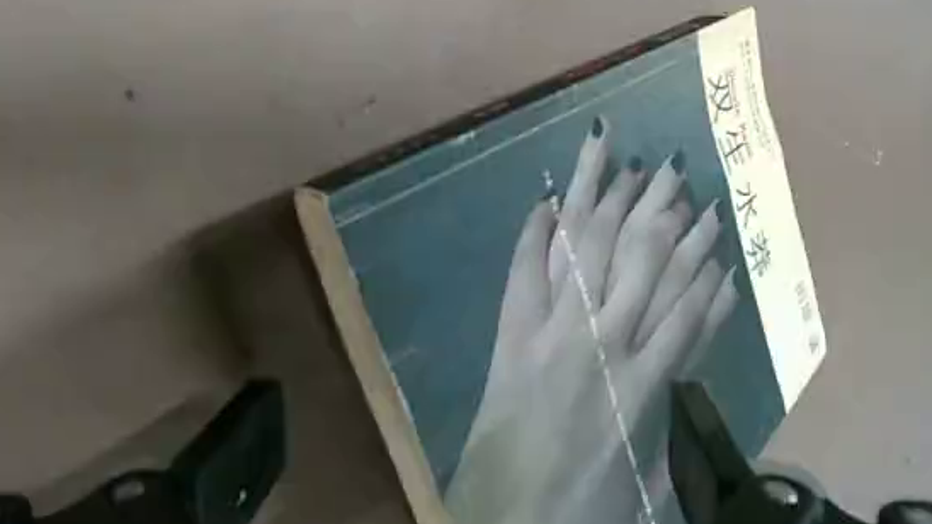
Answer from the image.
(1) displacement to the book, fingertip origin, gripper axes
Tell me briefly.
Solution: 2.8 centimeters to the right, 2.7 centimeters up and 4.0 centimeters forward, relative to the hand.
